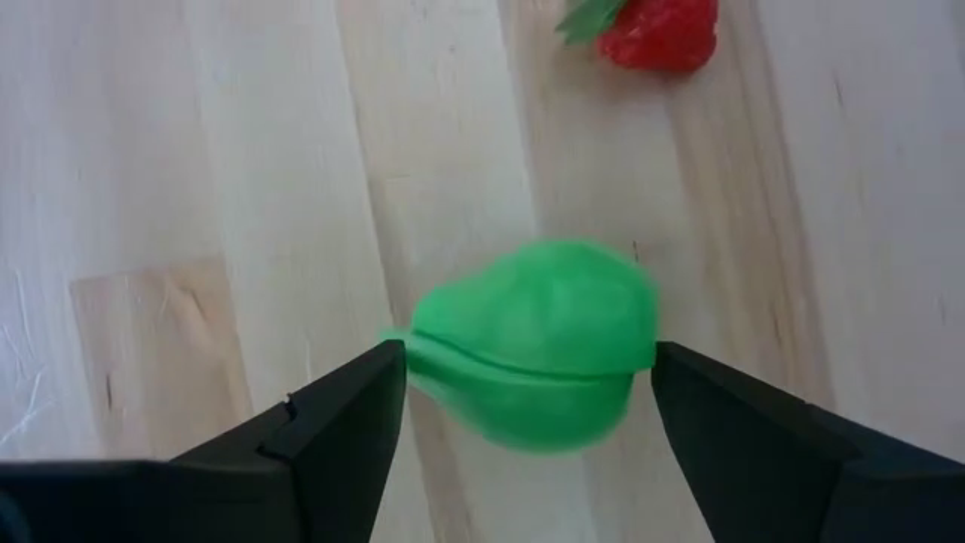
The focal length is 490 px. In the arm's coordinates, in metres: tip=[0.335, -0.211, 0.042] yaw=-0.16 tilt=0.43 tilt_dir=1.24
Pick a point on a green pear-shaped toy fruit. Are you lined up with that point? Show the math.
Green pear-shaped toy fruit: at (536, 346)
Spot straight below the gripper: (531, 361)
Error right in the picture ~ 0.000 m
Error up in the picture ~ 0.004 m
Picture right, in the arm's axes = (cos(yaw), sin(yaw)) = (cos(-0.16), sin(-0.16)) = (0.987, -0.159)
Picture up, in the arm's axes = (-sin(yaw), cos(yaw)) = (0.159, 0.987)
Move = error right * picture right + error up * picture up = 0.000 * (0.987, -0.159) + 0.004 * (0.159, 0.987) = (0.001, 0.004) m
New position = tip + move = (0.335, -0.211) + (0.001, 0.004) = (0.336, -0.207) m
Distance to move = sqrt(0.001**2 + 0.004**2) = 0.004 m
Lined up (within 0.02 m)? 0.004 < 0.02, so yes
